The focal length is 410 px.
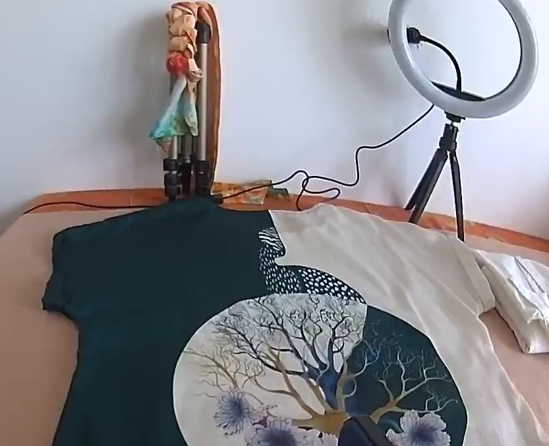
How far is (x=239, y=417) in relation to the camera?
0.297 metres

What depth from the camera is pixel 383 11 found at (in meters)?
0.617

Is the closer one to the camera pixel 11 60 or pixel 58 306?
pixel 58 306

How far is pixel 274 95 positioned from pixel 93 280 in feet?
1.396

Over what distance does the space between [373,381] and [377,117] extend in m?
0.491

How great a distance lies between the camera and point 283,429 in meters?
0.293

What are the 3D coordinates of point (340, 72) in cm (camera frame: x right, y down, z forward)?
(12.3, -25.9, 66.0)

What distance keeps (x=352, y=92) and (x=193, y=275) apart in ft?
1.421

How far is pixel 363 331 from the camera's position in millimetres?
420

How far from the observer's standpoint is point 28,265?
0.450m

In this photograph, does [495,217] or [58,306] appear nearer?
[58,306]

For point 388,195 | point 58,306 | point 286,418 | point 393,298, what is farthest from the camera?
point 388,195

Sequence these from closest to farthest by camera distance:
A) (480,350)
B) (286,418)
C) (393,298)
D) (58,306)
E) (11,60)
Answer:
(286,418)
(58,306)
(480,350)
(393,298)
(11,60)

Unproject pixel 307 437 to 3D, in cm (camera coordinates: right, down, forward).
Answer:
(3.3, 16.6, 29.1)

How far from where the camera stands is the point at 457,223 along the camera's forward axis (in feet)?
2.262

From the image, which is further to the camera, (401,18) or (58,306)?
(401,18)

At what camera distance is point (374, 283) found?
0.510 metres

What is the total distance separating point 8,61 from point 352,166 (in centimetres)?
63.4

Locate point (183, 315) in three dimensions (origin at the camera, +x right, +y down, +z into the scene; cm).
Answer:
(-9.2, 9.4, 39.7)

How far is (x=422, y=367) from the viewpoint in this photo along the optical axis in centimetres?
38.3

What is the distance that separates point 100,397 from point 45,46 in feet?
1.885

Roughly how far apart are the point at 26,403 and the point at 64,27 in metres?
0.577

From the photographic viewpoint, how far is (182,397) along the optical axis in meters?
0.306
